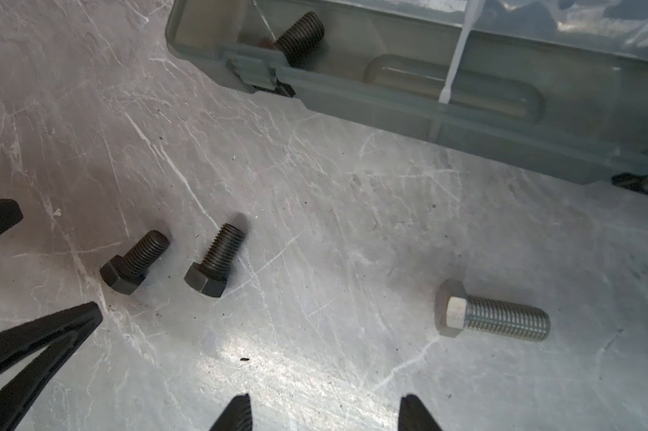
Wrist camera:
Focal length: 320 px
Which way do you tap the silver screw seen at (462, 311), right or left in this view, to close the gap between it and the dark screw seen at (123, 272)? -> Left
If you number the objects in this photo along a horizontal line so that the dark screw seen at (123, 272) gets a smaller number than the silver screw seen at (462, 311), do you start counting from the right or left? -> Left
